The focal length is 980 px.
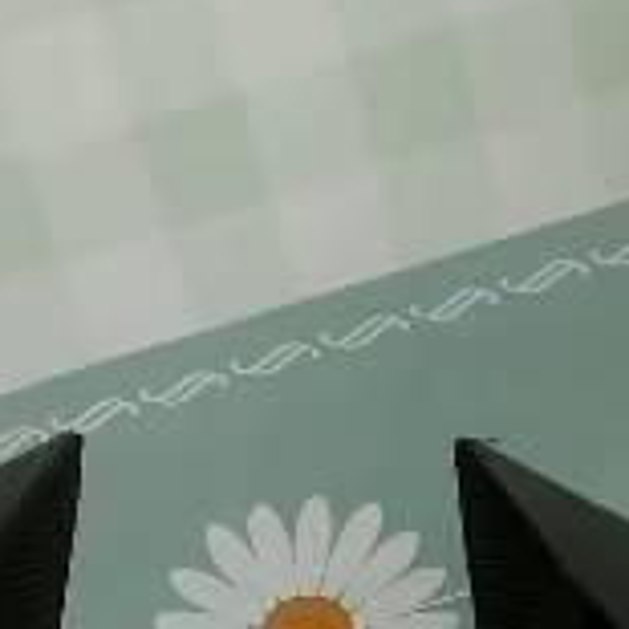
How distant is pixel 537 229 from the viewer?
35.6 centimetres

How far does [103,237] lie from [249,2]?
9.4 centimetres

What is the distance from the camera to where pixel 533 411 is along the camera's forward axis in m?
0.371

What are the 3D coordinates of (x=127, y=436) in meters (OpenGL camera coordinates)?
(-0.068, -0.044, -0.354)

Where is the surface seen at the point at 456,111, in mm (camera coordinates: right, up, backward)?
(49, 71, -343)

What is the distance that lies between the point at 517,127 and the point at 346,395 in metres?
0.114

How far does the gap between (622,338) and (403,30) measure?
0.460 feet

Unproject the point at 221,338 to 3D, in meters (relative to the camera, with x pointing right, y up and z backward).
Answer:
(-0.034, -0.009, -0.350)

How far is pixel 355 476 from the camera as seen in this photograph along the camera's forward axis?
0.368 metres

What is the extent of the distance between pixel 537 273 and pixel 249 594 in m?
0.163

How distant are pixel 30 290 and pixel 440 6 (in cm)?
17.2

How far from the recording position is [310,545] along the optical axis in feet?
1.218

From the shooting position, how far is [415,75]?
33.8 centimetres

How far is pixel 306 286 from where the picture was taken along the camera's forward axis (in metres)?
0.350

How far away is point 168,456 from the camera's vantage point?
1.172 feet

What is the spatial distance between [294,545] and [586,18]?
8.58 inches

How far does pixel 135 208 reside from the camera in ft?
1.104

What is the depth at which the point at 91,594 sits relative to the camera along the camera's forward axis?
365mm
